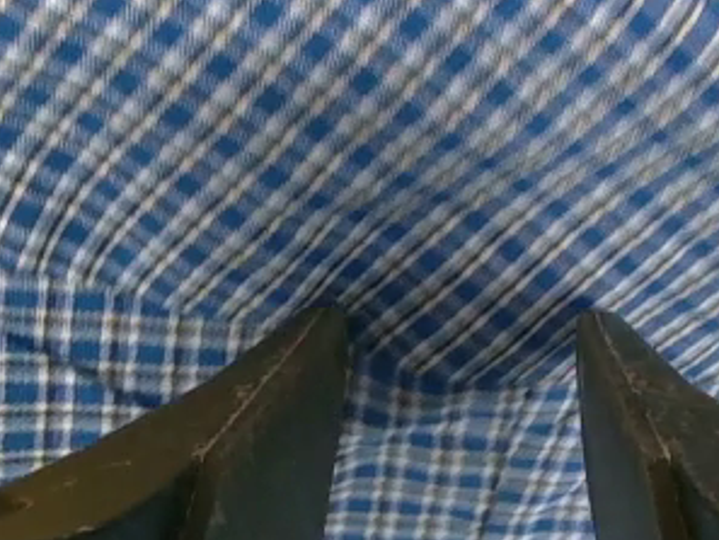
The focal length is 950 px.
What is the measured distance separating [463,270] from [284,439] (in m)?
0.051

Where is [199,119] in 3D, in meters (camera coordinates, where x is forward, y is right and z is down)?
(0.145, -0.023, -0.022)

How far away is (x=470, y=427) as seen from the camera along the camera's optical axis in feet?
0.549

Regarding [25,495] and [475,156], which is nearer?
[25,495]

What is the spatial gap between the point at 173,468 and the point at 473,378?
8.4 centimetres

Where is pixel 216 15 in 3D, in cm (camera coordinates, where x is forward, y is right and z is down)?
(13.6, -2.0, -3.6)

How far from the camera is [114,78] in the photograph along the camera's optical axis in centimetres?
14.2

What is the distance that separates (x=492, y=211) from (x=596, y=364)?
0.112 feet

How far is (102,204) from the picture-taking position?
0.502ft

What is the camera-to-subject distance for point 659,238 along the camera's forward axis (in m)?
0.151

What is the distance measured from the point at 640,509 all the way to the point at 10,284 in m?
0.106

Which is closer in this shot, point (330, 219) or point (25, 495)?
point (25, 495)

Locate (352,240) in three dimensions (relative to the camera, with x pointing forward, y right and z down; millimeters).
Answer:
(155, -1, -5)

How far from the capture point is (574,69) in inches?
5.39

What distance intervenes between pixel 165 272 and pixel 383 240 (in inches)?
1.40

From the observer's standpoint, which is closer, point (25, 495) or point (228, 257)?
point (25, 495)

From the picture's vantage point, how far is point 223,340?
0.162 meters

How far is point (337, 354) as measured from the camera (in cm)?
14.8

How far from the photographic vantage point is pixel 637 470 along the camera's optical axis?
0.298 feet

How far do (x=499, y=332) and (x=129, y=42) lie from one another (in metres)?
0.074

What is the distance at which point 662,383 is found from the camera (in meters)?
0.105
